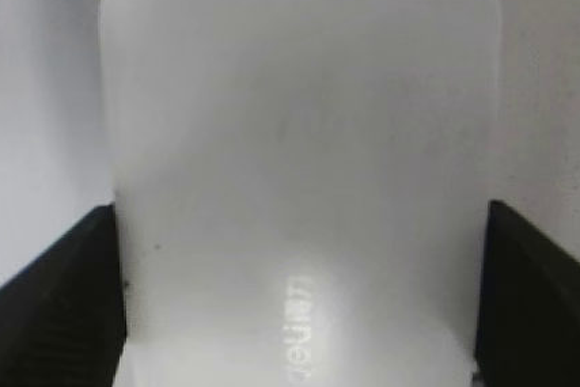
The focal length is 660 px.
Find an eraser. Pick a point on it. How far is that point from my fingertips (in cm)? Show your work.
Where the fingertips would meet: pixel (296, 246), depth ≈ 12.1 cm
Eraser: pixel (300, 118), depth ≈ 10.4 cm
Ahead = object depth − fingertip depth = 10.4 − 12.1 = -1.7 cm
Right of the fingertips ≈ 0.1 cm
Down from the fingertips ≈ -2.4 cm
Straight-line distance = √(ahead² + right² + down²) = √((-1.7)² + 0.1² + (-2.4)²) = 2.9 cm
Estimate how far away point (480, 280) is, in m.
0.111
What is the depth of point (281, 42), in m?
0.102
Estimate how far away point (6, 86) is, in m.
0.140
